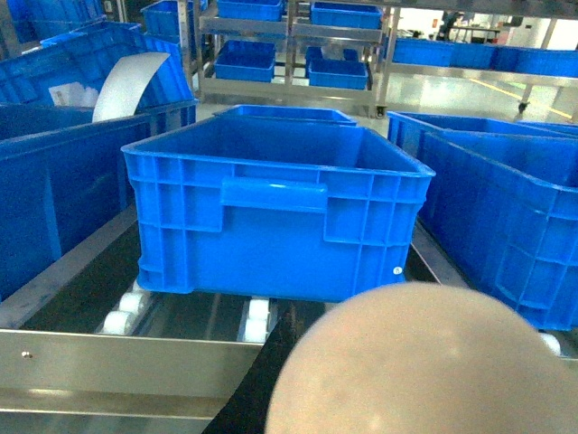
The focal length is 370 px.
What depth does the camera see the spot at (77,202) at (m)?
0.483 m.
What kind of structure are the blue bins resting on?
They are resting on a metal rack fitted with rollers.
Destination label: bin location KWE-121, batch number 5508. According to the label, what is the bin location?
KWE-121
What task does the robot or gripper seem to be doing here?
It seems to be picking or placing items at a rack of storage bins.
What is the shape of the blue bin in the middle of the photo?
It is a rectangular box with an open top.
Tell me how far into the scene the spot at (311,369) sits, measured from the camera. Report lengths in m.
0.078 m.
camera-to-spot at (492,196) minus camera-to-spot near (424,362) (m)?
0.387 m.
what is distance of the spot at (228,185) to the camera
Report lengths in m.
0.354 m.
